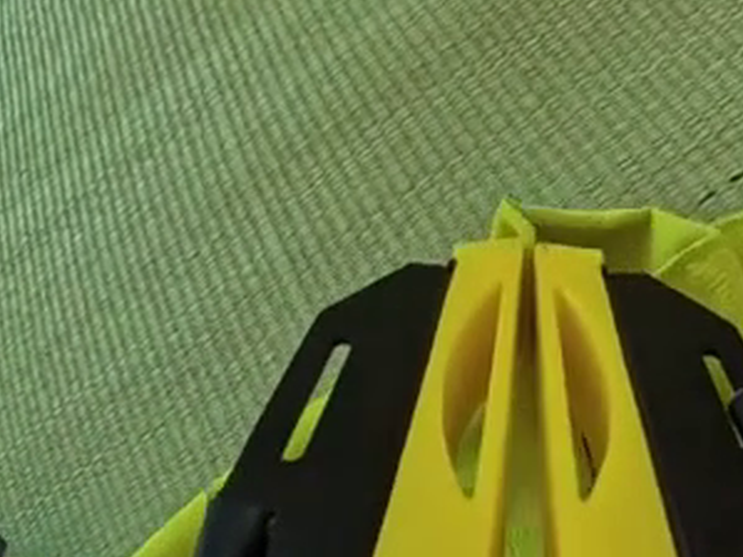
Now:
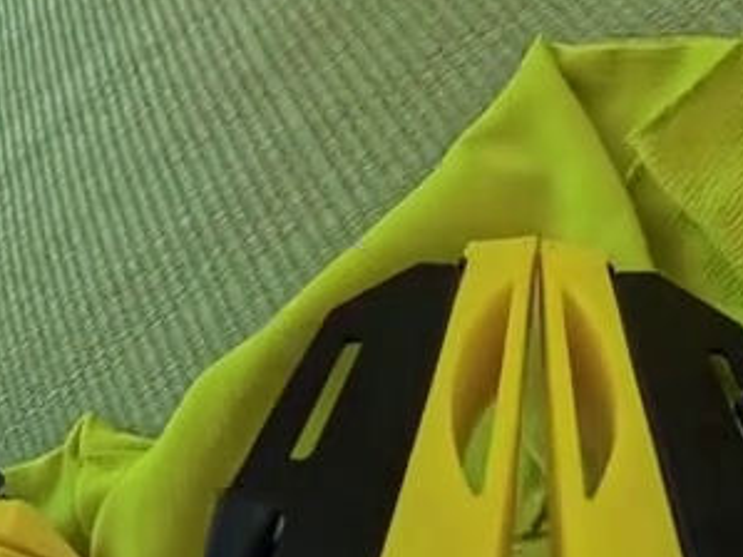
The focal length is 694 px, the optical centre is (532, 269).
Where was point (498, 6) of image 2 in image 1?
[470, 141]
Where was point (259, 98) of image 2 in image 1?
[242, 219]
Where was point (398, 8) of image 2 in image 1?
[375, 136]
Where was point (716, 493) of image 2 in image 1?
on the gripper
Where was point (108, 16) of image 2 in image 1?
[103, 105]
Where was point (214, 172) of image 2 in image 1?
[200, 292]
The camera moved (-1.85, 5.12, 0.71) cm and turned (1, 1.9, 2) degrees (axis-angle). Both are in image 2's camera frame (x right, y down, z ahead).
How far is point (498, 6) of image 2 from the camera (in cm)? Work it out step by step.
Same point in image 1: (470, 141)
Lens distortion: too large to triangulate
Depth by eye ≈ 22.7 cm
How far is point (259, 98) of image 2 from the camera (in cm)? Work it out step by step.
Same point in image 1: (242, 219)
Lens distortion: too large to triangulate
Depth by eye ≈ 23.5 cm
